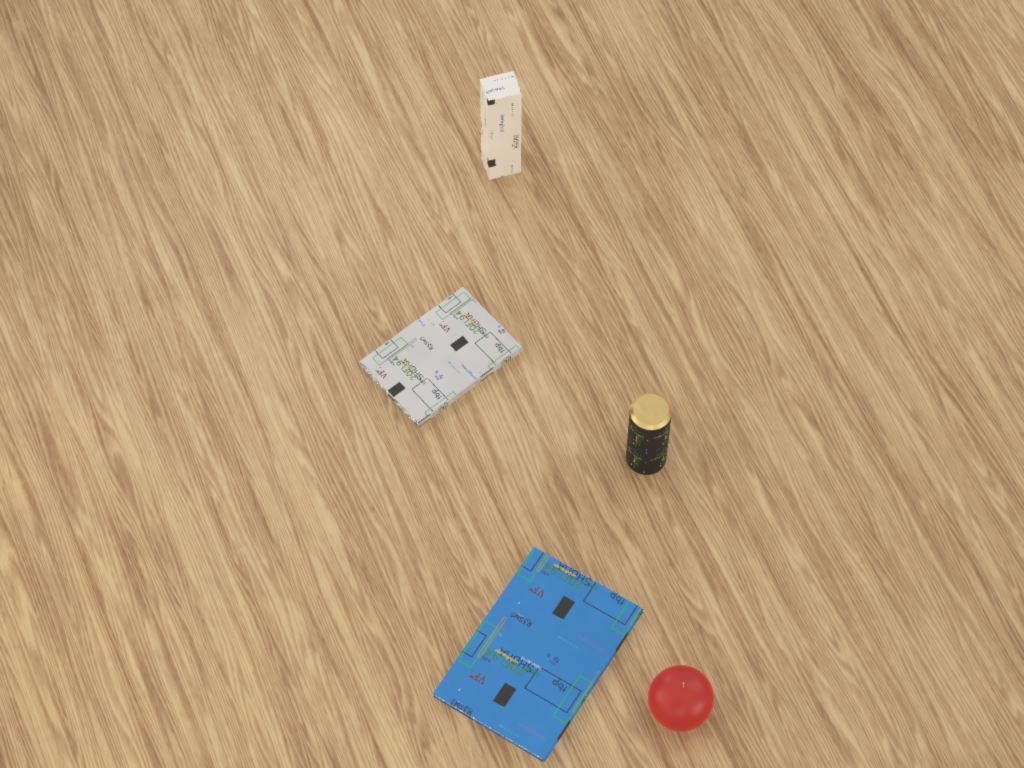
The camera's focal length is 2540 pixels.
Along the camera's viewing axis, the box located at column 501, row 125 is 3.42 meters out.
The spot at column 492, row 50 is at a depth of 3.63 meters.
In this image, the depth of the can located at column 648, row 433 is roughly 3.19 meters.
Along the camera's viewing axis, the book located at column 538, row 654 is 3.17 meters out.
